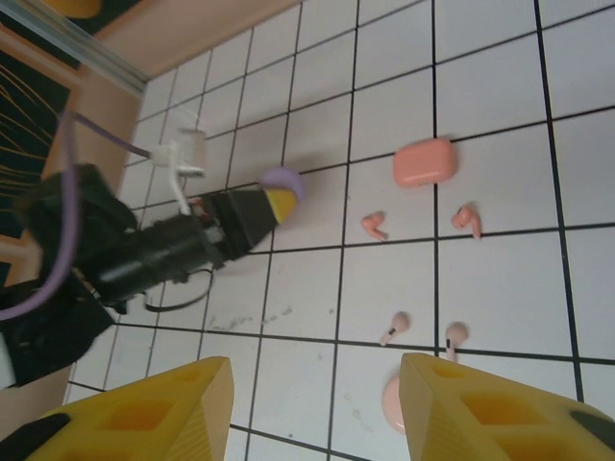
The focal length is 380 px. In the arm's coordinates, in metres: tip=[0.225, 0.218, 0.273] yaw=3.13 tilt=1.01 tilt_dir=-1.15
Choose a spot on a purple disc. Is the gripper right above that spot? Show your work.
Purple disc: at (279, 178)
Where the gripper would land: (503, 388)
Error right in the image ≈ -0.155 m
Error up in the image ≈ 0.200 m
Image right, in the arm's axes = (cos(yaw), sin(yaw)) = (cos(3.13), sin(3.13)) = (-1.000, 0.012)
Image up, in the arm's axes = (-sin(yaw), cos(yaw)) = (-0.012, -1.000)
Move = error right × image right + error up × image up = -0.155 × (-1.000, 0.012) + 0.200 × (-0.012, -1.000) = (0.153, -0.202) m
New position = tip + move = (0.225, 0.218) + (0.153, -0.202) = (0.378, 0.016) m
Length of the move = √(0.153² + (-0.202)²) = 0.253 m
Lined up (within 0.02 m)? 0.253 ≥ 0.02, so no
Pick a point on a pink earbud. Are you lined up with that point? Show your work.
Pink earbud: at (466, 215)
Where the gripper would land: (503, 388)
Error right in the image ≈ 0.000 m
Error up in the image ≈ 0.142 m
Image right, in the arm's axes = (cos(yaw), sin(yaw)) = (cos(3.13), sin(3.13)) = (-1.000, 0.012)
Image up, in the arm's axes = (-sin(yaw), cos(yaw)) = (-0.012, -1.000)
Move = error right × image right + error up × image up = 0.000 × (-1.000, 0.012) + 0.142 × (-0.012, -1.000) = (-0.002, -0.142) m
New position = tip + move = (0.225, 0.218) + (-0.002, -0.142) = (0.223, 0.076) m
Length of the move = √((-0.002)² + (-0.142)²) = 0.142 m
Lined up (within 0.02 m)? 0.142 ≥ 0.02, so no
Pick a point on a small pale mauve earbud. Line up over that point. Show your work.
Small pale mauve earbud: at (400, 324)
Where the gripper would land: (503, 388)
Error right in the image ≈ -0.076 m
Error up in the image ≈ 0.057 m
Image right, in the arm's axes = (cos(yaw), sin(yaw)) = (cos(3.13), sin(3.13)) = (-1.000, 0.012)
Image up, in the arm's axes = (-sin(yaw), cos(yaw)) = (-0.012, -1.000)
Move = error right × image right + error up × image up = -0.076 × (-1.000, 0.012) + 0.057 × (-0.012, -1.000) = (0.075, -0.058) m
New position = tip + move = (0.225, 0.218) + (0.075, -0.058) = (0.300, 0.160) m
Length of the move = √(0.075² + (-0.058)²) = 0.095 m
Lined up to begin with (within 0.02 m)? 0.095 ≥ 0.02, so no
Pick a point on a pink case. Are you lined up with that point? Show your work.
Pink case: at (428, 162)
Where the gripper would land: (503, 388)
Error right in the image ≈ -0.022 m
Error up in the image ≈ 0.200 m
Image right, in the arm's axes = (cos(yaw), sin(yaw)) = (cos(3.13), sin(3.13)) = (-1.000, 0.012)
Image up, in the arm's axes = (-sin(yaw), cos(yaw)) = (-0.012, -1.000)
Move = error right × image right + error up × image up = -0.022 × (-1.000, 0.012) + 0.200 × (-0.012, -1.000) = (0.020, -0.200) m
New position = tip + move = (0.225, 0.218) + (0.020, -0.200) = (0.245, 0.018) m
Length of the move = √(0.020² + (-0.200)²) = 0.201 m
Lined up (within 0.02 m)? 0.201 ≥ 0.02, so no
